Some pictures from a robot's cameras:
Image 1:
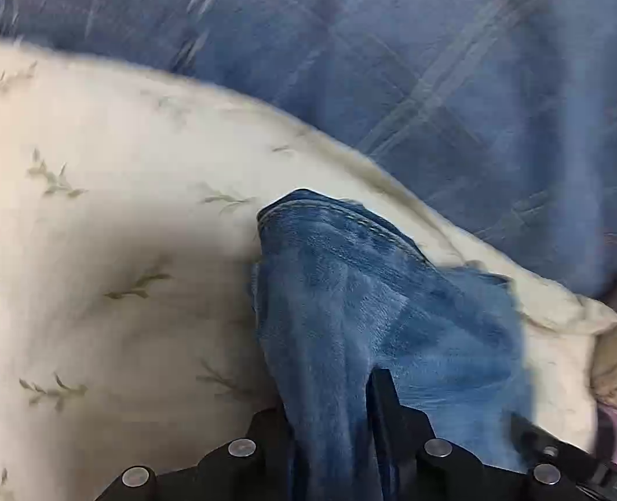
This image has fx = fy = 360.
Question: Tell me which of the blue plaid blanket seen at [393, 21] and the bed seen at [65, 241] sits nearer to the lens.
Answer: bed

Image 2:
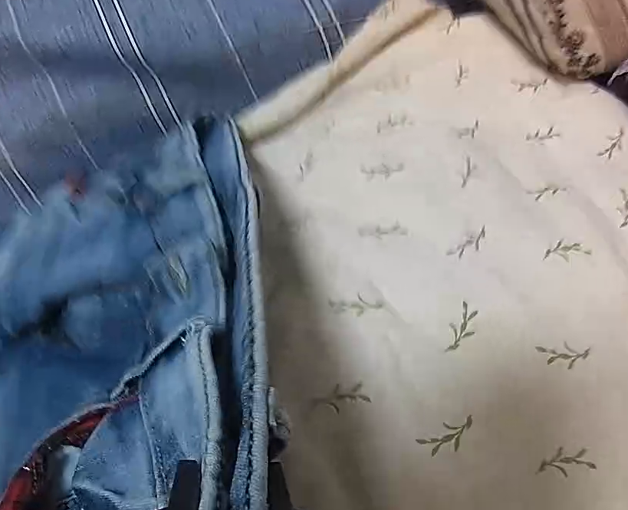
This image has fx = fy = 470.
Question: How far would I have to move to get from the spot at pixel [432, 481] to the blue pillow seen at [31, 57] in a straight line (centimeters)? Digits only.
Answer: 40.5

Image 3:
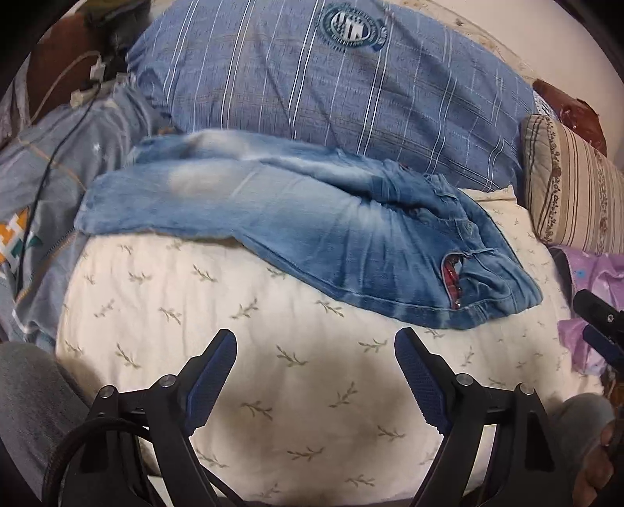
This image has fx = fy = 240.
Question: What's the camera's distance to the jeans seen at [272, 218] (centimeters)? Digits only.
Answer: 29.3

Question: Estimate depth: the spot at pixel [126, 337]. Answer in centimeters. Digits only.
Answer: 17.6

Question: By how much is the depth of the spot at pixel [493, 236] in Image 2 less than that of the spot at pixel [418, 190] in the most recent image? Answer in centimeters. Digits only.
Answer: 14.0

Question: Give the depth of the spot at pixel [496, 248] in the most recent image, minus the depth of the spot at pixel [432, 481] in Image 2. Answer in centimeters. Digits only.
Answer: 15.7

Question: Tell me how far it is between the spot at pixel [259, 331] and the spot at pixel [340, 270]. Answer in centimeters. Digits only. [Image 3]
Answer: 11.2

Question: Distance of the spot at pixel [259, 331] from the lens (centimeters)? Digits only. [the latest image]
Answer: 21.1

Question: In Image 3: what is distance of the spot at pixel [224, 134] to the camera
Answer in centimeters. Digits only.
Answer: 40.1

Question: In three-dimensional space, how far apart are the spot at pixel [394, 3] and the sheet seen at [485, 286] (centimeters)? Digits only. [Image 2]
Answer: 22.4

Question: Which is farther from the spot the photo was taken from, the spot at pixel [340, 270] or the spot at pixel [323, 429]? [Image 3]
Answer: spot at pixel [340, 270]

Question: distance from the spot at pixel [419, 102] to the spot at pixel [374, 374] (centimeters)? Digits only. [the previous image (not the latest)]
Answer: 19.7

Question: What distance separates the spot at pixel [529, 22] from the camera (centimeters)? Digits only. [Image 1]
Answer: 20.1

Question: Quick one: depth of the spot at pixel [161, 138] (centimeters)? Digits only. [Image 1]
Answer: 16.9

